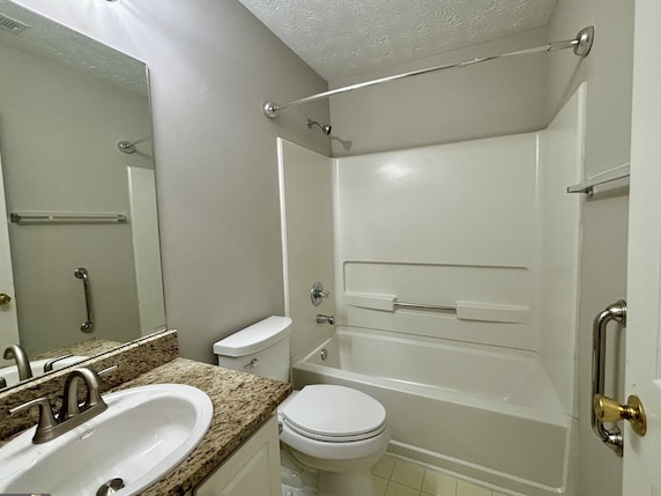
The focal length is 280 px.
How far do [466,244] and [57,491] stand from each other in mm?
2108

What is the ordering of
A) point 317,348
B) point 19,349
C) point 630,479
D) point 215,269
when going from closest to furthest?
point 630,479, point 19,349, point 215,269, point 317,348

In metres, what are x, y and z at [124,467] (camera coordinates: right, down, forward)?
(-0.54, 0.58, 0.76)

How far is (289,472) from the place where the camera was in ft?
4.82

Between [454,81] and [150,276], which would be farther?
[454,81]

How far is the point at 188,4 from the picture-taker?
1.21m

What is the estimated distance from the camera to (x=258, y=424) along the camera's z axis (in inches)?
31.0

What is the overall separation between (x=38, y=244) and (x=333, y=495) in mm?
1480

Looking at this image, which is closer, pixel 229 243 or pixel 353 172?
pixel 229 243

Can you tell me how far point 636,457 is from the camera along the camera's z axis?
0.48m

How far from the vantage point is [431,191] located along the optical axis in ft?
6.62

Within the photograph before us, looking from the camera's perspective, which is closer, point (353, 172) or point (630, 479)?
point (630, 479)

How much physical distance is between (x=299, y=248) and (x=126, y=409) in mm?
1267

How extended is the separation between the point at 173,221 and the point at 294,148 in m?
0.98

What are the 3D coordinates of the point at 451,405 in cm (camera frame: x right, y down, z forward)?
(62, 80, 142)

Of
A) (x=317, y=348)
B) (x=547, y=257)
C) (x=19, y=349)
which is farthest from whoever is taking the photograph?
(x=317, y=348)

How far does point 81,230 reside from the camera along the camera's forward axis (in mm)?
923

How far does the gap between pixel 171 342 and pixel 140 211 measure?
1.72 feet

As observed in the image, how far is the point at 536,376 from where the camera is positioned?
65.0 inches

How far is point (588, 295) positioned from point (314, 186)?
1.66 metres

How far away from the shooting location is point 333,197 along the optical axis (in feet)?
7.76

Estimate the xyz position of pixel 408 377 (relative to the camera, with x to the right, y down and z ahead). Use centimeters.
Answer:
(59, 97, 212)

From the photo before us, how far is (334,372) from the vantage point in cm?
170
